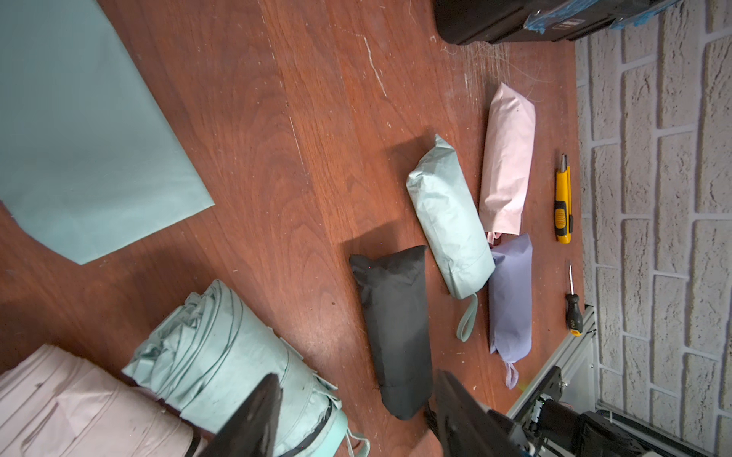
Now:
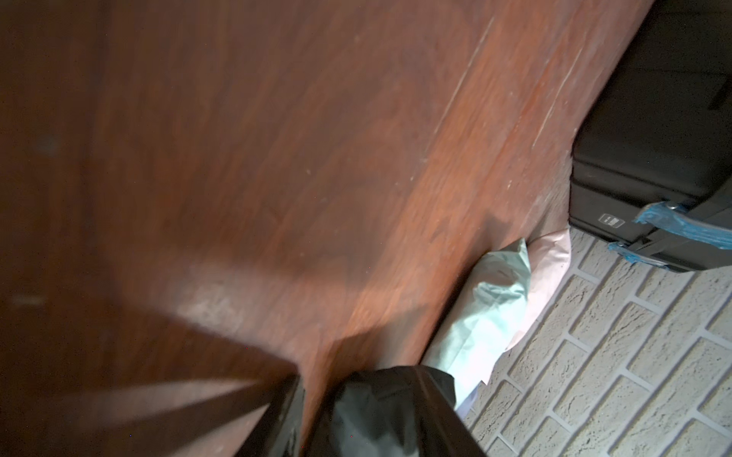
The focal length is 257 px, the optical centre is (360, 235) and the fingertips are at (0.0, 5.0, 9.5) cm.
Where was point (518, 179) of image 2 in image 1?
[396, 115]
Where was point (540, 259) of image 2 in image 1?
[496, 120]
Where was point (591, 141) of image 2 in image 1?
[453, 29]
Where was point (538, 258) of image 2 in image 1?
[495, 121]
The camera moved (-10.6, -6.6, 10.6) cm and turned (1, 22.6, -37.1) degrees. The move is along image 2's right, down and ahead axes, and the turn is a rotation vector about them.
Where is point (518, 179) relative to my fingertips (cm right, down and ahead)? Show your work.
Same point in image 1: (396, 115)
Lens distortion: small
Corrected for the turn = (396, 115) rotated by (-1, -22.6, 37.1) degrees = (363, 137)
Shift in x = 363 − 518 = -155 px
Pixels from centre = 363 − 360 = 3 px
Depth = (focal length × move right − pixels from centre × move ahead) / shift = (257 × (-10.6) − 3 × 10.6) / (-155) = (-2724.2 − 31.8) / (-155) = -2756 / (-155) = 17.8 cm
Right of the camera ≈ 11.0 cm
Down from the camera ≈ -3.6 cm
Offset = (right, down, depth) − fingertips = (11.0, -3.6, 17.8) − (0.0, 5.0, 9.5) = (11.0, -8.6, 8.3) cm
Between the fingers? no
